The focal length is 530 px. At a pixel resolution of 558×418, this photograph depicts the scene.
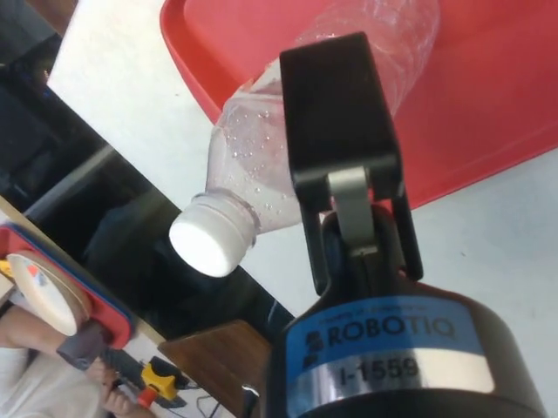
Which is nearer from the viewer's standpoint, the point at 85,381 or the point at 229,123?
the point at 229,123

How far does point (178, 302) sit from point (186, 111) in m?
1.377

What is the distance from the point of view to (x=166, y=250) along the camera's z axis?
181.7 cm

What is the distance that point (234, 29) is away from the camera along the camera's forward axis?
420 millimetres

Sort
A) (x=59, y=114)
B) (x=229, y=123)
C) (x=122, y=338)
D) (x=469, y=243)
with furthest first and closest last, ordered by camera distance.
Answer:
(x=59, y=114), (x=122, y=338), (x=469, y=243), (x=229, y=123)

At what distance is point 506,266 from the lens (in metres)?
0.456

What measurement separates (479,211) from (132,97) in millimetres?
355

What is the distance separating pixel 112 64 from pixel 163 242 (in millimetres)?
1304

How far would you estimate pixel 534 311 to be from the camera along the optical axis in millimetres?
478

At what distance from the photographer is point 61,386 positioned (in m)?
1.696

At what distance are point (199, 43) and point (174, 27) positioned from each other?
23 mm

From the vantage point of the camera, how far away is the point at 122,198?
7.287ft

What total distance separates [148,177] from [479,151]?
15.45 inches

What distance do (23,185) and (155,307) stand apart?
1.812ft

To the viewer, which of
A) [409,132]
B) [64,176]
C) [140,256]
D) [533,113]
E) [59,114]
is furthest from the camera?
[140,256]

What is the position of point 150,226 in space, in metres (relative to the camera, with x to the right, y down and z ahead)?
(-0.419, 0.027, 1.706)

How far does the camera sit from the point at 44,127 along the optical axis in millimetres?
1307

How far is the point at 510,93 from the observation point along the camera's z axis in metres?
0.346

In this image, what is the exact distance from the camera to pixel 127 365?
1.415m

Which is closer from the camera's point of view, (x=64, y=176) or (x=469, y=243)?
(x=469, y=243)

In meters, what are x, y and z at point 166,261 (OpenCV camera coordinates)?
(-0.392, 0.148, 1.816)

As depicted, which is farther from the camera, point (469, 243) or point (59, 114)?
point (59, 114)

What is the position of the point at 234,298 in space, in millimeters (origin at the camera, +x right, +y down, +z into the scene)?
(-139, 238, 1577)
